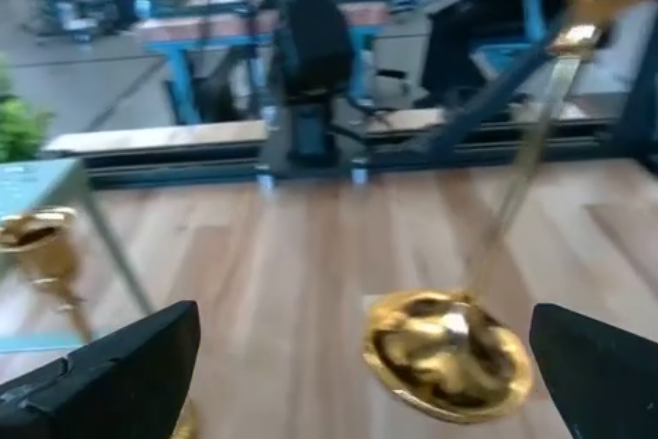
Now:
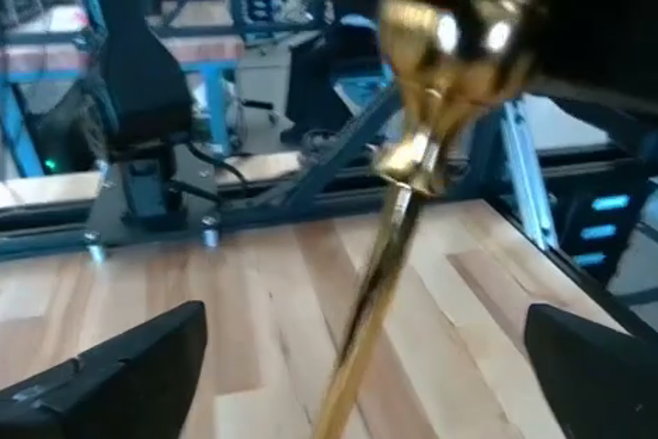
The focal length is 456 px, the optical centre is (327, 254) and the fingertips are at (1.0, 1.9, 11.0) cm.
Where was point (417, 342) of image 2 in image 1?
[545, 274]
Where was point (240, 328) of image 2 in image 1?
[384, 249]
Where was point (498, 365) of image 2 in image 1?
[628, 303]
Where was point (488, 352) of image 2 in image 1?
[617, 291]
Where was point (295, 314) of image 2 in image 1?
[431, 241]
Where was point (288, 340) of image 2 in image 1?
[425, 260]
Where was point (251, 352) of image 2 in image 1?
[392, 267]
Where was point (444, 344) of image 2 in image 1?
[572, 278]
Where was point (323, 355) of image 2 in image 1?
[454, 273]
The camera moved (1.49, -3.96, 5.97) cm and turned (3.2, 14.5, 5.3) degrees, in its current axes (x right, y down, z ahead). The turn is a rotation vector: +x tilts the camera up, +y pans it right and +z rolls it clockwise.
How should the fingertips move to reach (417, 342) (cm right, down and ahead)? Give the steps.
In image 1: (545, 274)
Lens distortion: small
Without the rotation = (545, 274) rotated by (-3.2, -14.5, -5.3) degrees = (419, 283)
Parallax in y = 283 − 342 = -59 px
Pixels from centre = 283 − 254 = 29 px
Depth = (focal length × move down − pixels from centre × move ahead) / parallax = (456 × (-3.96) − 29 × 5.97) / (-59) = (-1805.76 − 173.13) / (-59) = -1978.89 / (-59) = 33.5 cm
Right of the camera = (x − centre x) × depth / focal length = (417 − 327) × 33.5 / 456 = 6.6 cm
Down from the camera = (y − centre y) × depth / focal length = (342 − 254) × 33.5 / 456 = 6.5 cm
From the fingertips = (right, down, depth) − fingertips = (6.6, 6.5, 33.5) − (1.0, 1.9, 11.0) = (5.6, 4.6, 22.5) cm
If I closed now, would that point be between the fingertips? no
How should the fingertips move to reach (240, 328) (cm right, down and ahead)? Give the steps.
In image 1: (384, 249)
Lens distortion: small
Without the rotation = (384, 249) rotated by (-3.2, -14.5, -5.3) degrees = (269, 275)
Parallax in y = 275 − 328 = -53 px
Pixels from centre = 275 − 254 = 21 px
Depth = (focal length × move down − pixels from centre × move ahead) / parallax = (456 × (-3.96) − 21 × 5.97) / (-53) = (-1805.76 − 125.37) / (-53) = -1931.13 / (-53) = 36.4 cm
Right of the camera = (x − centre x) × depth / focal length = (240 − 327) × 36.4 / 456 = -6.9 cm
Down from the camera = (y − centre y) × depth / focal length = (328 − 254) × 36.4 / 456 = 5.9 cm
From the fingertips = (right, down, depth) − fingertips = (-6.9, 5.9, 36.4) − (1.0, 1.9, 11.0) = (-7.9, 4.0, 25.4) cm
If I closed now, would that point be between the fingertips? no
